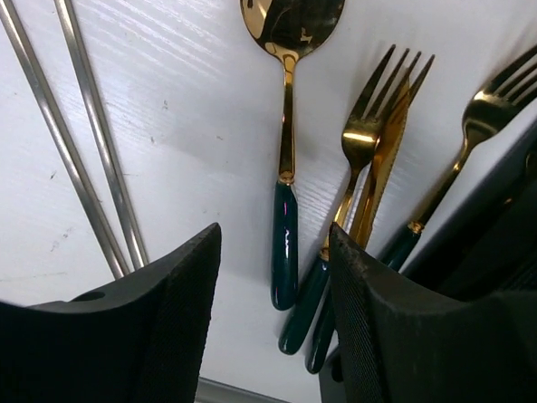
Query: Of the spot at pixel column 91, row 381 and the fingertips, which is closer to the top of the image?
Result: the fingertips
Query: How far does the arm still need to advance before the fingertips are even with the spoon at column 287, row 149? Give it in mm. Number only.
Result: 38
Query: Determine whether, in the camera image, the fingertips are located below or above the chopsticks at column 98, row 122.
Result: below
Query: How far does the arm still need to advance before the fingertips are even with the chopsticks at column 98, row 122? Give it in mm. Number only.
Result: 40
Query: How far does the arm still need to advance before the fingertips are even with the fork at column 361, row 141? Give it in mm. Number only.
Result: 41
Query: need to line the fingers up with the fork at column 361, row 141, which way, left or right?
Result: right
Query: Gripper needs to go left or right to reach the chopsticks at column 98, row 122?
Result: left
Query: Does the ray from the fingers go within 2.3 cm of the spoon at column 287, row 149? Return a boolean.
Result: true
